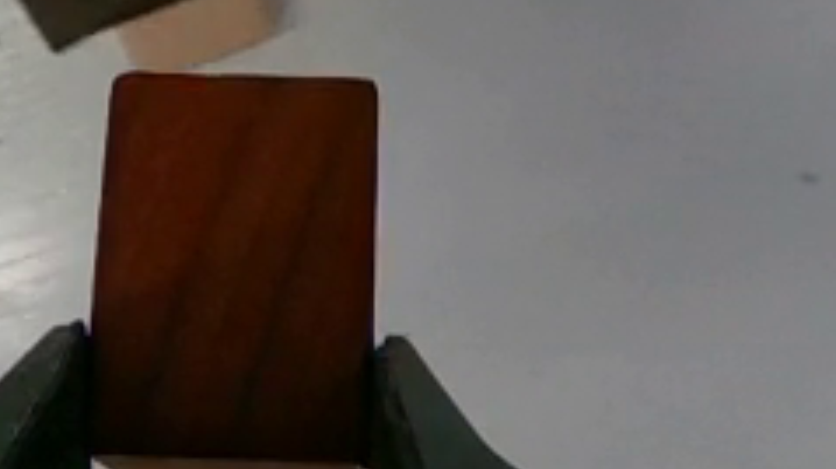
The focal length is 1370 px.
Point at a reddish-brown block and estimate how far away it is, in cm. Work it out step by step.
Position in the image: (236, 253)
Edge pixels: (230, 458), (238, 77)
Apparent size = sqrt((238 - 230)^2 + (458 - 77)^2) = 381 px
Physical size ≈ 4.1 cm
Distance = focal length * physical size / apparent size = 1370 * 4.1 / 381 = 14.7 cm
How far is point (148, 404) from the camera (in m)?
0.14
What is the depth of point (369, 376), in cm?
13.5
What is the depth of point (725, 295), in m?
0.32
